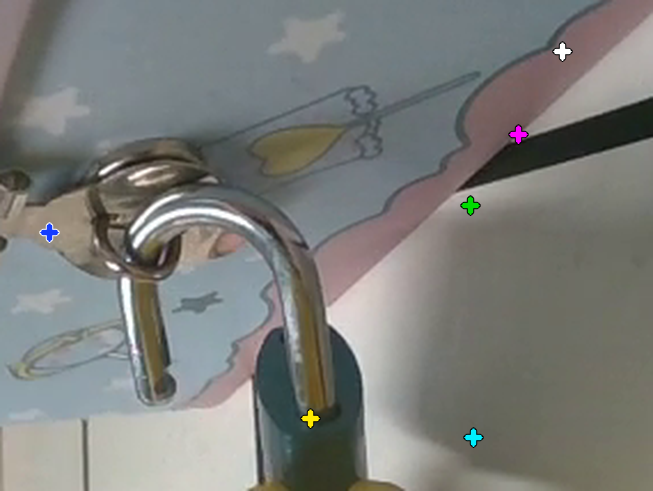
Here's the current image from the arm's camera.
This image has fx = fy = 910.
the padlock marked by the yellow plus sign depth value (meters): 0.097
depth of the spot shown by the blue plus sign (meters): 0.095
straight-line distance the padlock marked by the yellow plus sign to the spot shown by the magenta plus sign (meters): 0.041
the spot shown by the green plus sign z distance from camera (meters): 0.113
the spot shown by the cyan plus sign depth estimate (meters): 0.113
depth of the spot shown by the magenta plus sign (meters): 0.106
